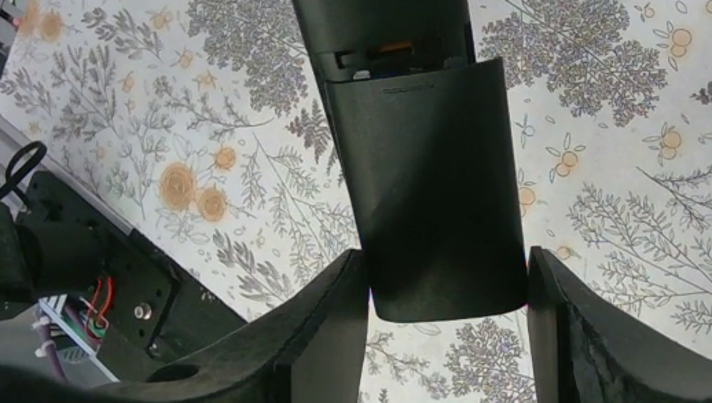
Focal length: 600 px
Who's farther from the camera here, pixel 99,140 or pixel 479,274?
pixel 99,140
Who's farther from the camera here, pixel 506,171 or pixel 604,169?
pixel 604,169
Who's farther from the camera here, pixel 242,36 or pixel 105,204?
pixel 105,204
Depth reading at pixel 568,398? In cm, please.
approximately 9.3 centimetres
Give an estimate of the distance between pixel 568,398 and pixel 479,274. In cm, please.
approximately 5.0 centimetres
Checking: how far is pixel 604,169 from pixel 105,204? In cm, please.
approximately 43.5 centimetres
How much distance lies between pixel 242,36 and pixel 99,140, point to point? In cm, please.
approximately 17.9 centimetres
